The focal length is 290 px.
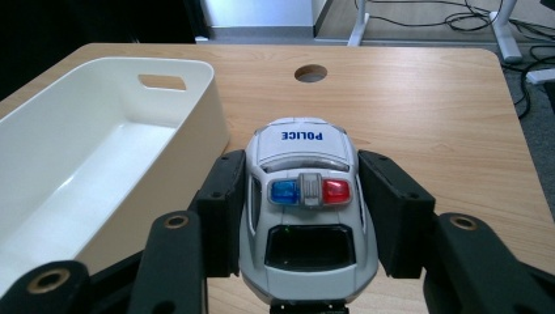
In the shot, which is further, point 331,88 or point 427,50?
point 427,50

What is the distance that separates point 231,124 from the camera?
0.375 meters

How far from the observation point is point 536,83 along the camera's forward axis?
1.256 meters

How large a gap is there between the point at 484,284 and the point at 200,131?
0.253 m

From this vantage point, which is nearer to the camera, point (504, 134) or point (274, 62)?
point (504, 134)

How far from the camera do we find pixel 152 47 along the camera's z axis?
1.893 feet

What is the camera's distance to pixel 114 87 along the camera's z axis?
1.229 ft

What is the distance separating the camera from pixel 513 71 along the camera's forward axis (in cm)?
134.5

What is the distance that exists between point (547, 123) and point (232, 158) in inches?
58.44

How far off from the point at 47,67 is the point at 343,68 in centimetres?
128.0

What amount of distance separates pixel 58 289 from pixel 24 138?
1.137ft

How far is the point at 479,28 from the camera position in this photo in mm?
1594

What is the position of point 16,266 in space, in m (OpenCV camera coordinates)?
(-0.253, 0.107, 0.275)

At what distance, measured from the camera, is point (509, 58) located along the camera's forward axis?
1379mm

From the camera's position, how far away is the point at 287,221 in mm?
78

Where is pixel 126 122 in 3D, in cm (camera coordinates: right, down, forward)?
(-21.6, -4.9, 40.6)

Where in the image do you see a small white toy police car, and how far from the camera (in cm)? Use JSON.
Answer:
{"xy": [304, 190], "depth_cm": 7.8}

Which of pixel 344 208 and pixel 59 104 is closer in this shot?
pixel 344 208
